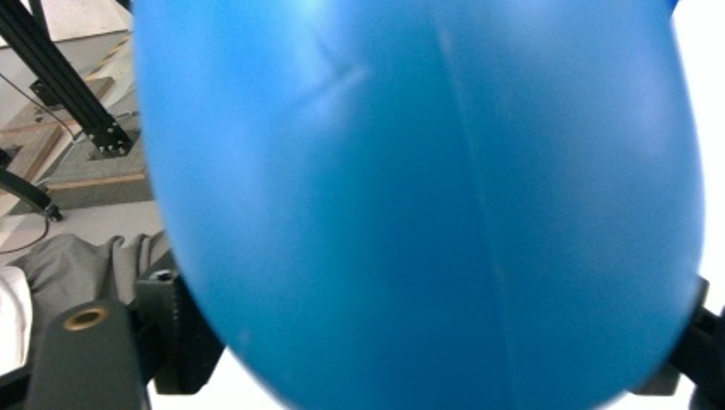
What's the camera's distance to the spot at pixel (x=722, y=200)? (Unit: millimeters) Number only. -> 194
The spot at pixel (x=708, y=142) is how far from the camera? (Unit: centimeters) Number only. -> 22.2
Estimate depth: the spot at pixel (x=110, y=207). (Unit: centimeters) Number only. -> 129.9
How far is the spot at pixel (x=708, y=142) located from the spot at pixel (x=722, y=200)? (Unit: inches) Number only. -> 1.9
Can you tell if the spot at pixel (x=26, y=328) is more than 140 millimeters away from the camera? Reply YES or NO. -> YES
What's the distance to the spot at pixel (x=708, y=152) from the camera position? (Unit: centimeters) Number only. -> 21.6
